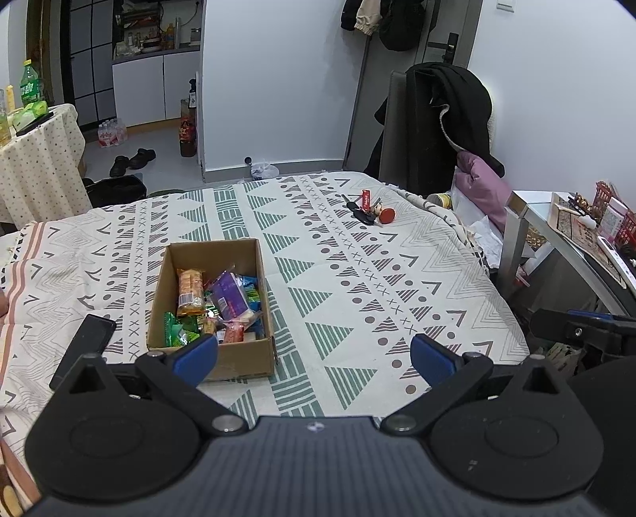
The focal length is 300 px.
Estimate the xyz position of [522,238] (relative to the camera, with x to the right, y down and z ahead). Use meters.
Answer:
(0.445, -0.058, 0.520)

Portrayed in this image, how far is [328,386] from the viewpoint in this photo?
1.300 ft

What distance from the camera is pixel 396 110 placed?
81.4cm

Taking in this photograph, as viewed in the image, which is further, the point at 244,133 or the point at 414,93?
the point at 244,133

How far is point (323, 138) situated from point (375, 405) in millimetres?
1709

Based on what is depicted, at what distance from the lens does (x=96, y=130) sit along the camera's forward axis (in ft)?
7.21

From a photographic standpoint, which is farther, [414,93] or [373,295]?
[414,93]

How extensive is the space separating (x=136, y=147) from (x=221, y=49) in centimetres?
127.7

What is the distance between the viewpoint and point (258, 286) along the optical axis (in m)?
0.48

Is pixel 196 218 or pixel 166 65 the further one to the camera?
pixel 166 65

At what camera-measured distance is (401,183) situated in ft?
3.00

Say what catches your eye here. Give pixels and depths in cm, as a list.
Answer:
- open cardboard box (212, 248): 46.1 cm
- patterned bedspread (357, 278): 56.8 cm
- black coat (445, 123): 82.1 cm
- purple pack (227, 296): 42.9 cm
- orange biscuit pack (189, 292): 42.2 cm
- black phone (85, 341): 37.7 cm

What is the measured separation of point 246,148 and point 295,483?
179.4 centimetres

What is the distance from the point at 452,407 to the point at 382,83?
1701 millimetres

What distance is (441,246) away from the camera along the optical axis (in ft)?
2.08

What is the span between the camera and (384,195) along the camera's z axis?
0.77 metres

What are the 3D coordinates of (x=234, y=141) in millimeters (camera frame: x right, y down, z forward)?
(-461, -719, 1570)

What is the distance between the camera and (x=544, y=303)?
809 millimetres
